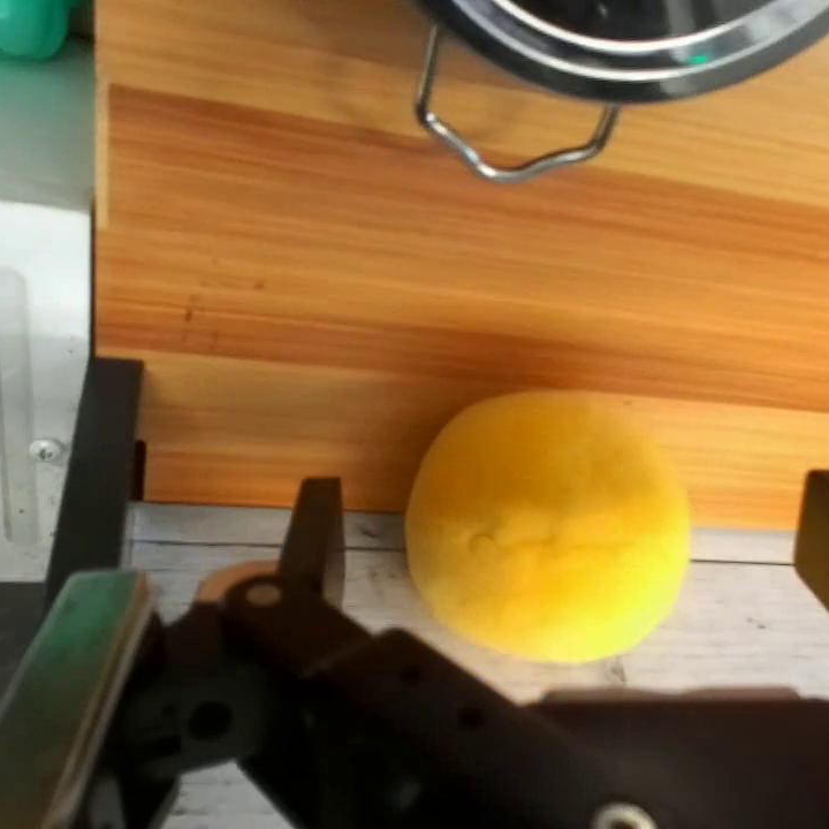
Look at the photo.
**Question:** What width must the gripper clear to close on the yellow ball?
**Answer:** About 6.5 centimetres across.

**Question:** The small pot and the yellow ball: which is further from the camera?
**Answer:** Probably the yellow ball.

